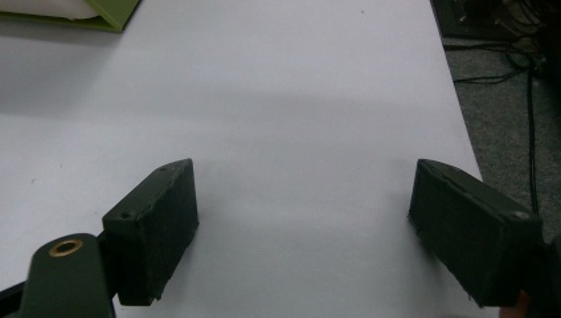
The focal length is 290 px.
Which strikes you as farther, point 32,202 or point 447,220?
point 32,202

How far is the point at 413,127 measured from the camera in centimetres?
12.3

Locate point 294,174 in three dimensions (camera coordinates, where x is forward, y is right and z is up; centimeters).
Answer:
(11.2, 0.6, -0.6)

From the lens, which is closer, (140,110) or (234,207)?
(234,207)

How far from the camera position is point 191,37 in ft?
0.49

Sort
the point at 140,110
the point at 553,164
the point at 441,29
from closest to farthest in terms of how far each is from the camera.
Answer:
the point at 140,110 → the point at 553,164 → the point at 441,29

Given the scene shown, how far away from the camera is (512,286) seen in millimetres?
61

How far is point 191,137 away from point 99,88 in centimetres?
5.4

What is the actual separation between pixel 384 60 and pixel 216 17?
0.304 ft

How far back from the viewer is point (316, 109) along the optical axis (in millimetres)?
128

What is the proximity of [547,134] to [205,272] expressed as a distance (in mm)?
1238

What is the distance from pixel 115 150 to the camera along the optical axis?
0.12 meters

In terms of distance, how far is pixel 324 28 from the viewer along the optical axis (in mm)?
154

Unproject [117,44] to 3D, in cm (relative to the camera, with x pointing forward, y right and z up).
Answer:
(14.7, -8.4, 5.9)

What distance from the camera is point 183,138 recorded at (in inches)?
4.73

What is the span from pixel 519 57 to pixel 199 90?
141.6cm

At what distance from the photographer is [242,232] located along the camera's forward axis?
0.10 metres

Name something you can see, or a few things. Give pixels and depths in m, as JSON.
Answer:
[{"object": "bin", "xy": [110, 15], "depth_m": 0.138}]
